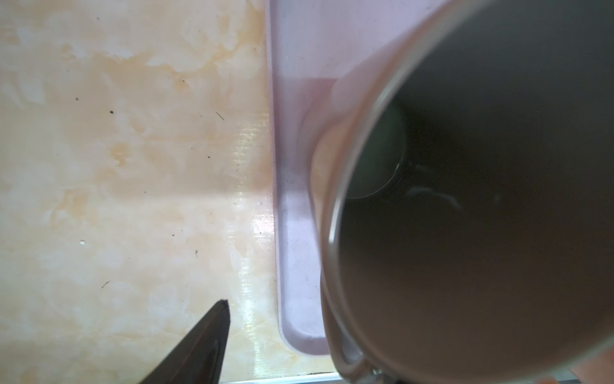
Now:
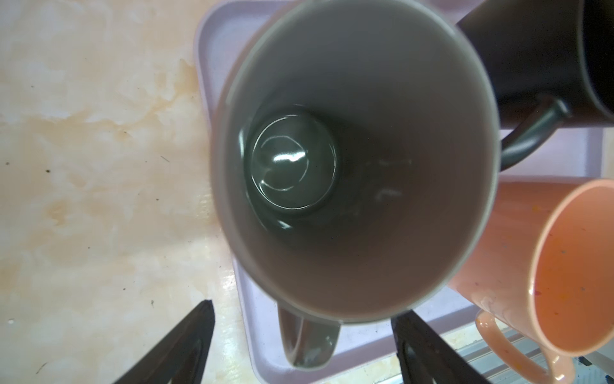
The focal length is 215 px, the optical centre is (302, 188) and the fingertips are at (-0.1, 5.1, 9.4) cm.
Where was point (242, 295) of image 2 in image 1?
[279, 265]
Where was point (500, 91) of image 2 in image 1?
out of view
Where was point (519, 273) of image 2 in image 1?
out of view
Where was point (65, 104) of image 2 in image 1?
[129, 42]
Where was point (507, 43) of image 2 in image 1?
out of view
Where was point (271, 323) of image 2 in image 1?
[302, 295]
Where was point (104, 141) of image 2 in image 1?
[163, 88]
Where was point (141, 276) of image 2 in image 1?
[188, 227]
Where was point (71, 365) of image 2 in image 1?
[128, 288]
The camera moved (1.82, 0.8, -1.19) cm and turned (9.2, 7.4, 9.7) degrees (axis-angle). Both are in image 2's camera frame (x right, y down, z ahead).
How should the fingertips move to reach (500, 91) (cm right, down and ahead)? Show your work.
Match in image 1: out of view, so can't triangulate
Depth ≈ 11.8 cm
Right of the camera ≈ 10.9 cm
Down from the camera ≈ -5.0 cm
From the fingertips = (right, down, depth) - fingertips = (10.9, -5.0, 11.8) - (-0.1, 5.1, 9.4) = (11.0, -10.1, 2.4) cm
Would closing now pinch that exact spot? no
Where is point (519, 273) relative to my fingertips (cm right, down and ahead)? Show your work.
Match in image 1: out of view, so can't triangulate
Depth ≈ 10.6 cm
Right of the camera ≈ 10.7 cm
Down from the camera ≈ 3.9 cm
From the fingertips = (right, down, depth) - fingertips = (10.7, 3.9, 10.6) - (-0.1, 5.1, 9.4) = (10.8, -1.2, 1.2) cm
Would closing now pinch that exact spot? no
